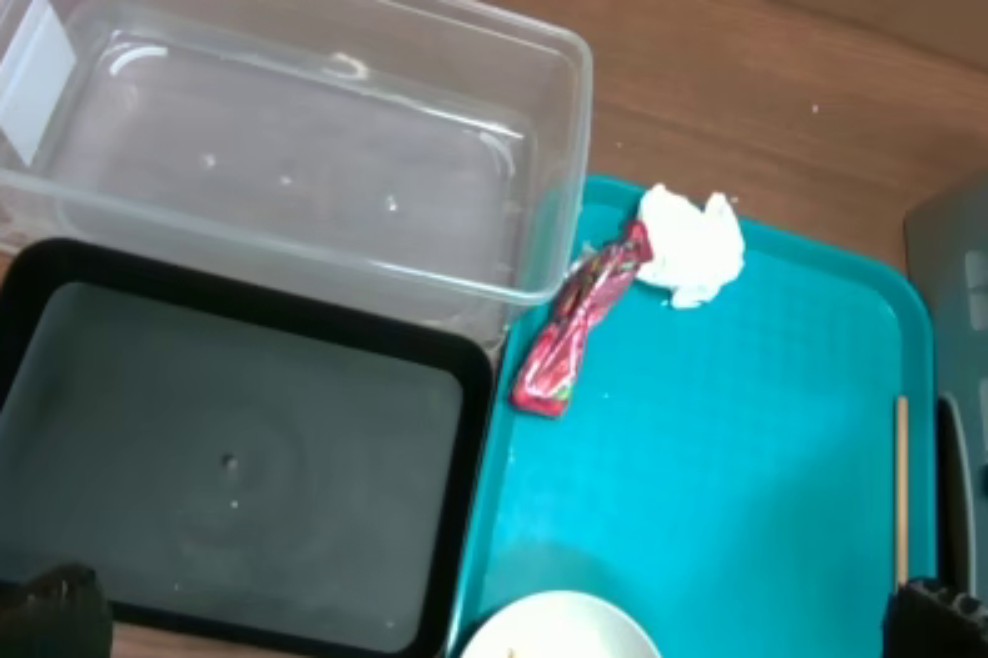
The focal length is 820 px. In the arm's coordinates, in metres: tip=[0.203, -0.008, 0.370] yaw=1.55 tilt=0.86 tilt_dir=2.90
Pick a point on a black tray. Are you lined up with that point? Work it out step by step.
Black tray: pixel (211, 434)
Going straight down, the gripper lands at: (318, 635)
Offset right in the picture ≈ -0.068 m
Offset up in the picture ≈ 0.106 m
Picture right, in the arm's axes = (cos(yaw), sin(yaw)) = (cos(1.55), sin(1.55)) = (0.021, 1.000)
Picture up, in the arm's axes = (-sin(yaw), cos(yaw)) = (-1.000, 0.021)
Move = offset right × picture right + offset up × picture up = -0.068 × (0.021, 1.000) + 0.106 × (-1.000, 0.021) = (-0.107, -0.066) m
New position = tip + move = (0.203, -0.008) + (-0.107, -0.066) = (0.096, -0.074) m
Distance to move = √((-0.107)² + (-0.066)²) = 0.126 m
Lined up (within 0.02 m)? 0.126 ≥ 0.02, so no
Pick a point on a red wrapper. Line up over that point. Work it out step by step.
Red wrapper: pixel (594, 286)
Going straight down, the gripper lands at: (318, 635)
Offset right in the picture ≈ 0.150 m
Offset up in the picture ≈ 0.207 m
Picture right, in the arm's axes = (cos(yaw), sin(yaw)) = (cos(1.55), sin(1.55)) = (0.021, 1.000)
Picture up, in the arm's axes = (-sin(yaw), cos(yaw)) = (-1.000, 0.021)
Move = offset right × picture right + offset up × picture up = 0.150 × (0.021, 1.000) + 0.207 × (-1.000, 0.021) = (-0.204, 0.154) m
New position = tip + move = (0.203, -0.008) + (-0.204, 0.154) = (-0.001, 0.146) m
Distance to move = √((-0.204)² + 0.154²) = 0.256 m
Lined up already (within 0.02 m)? 0.256 ≥ 0.02, so no
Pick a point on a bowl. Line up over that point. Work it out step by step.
Bowl: pixel (579, 644)
Going straight down, the gripper lands at: (318, 635)
Offset right in the picture ≈ 0.140 m
Offset up in the picture ≈ -0.003 m
Picture right, in the arm's axes = (cos(yaw), sin(yaw)) = (cos(1.55), sin(1.55)) = (0.021, 1.000)
Picture up, in the arm's axes = (-sin(yaw), cos(yaw)) = (-1.000, 0.021)
Move = offset right × picture right + offset up × picture up = 0.140 × (0.021, 1.000) + (-0.003) × (-1.000, 0.021) = (0.006, 0.140) m
New position = tip + move = (0.203, -0.008) + (0.006, 0.140) = (0.209, 0.132) m
Distance to move = √(0.006² + 0.140²) = 0.140 m
Lined up already (within 0.02 m)? 0.140 ≥ 0.02, so no
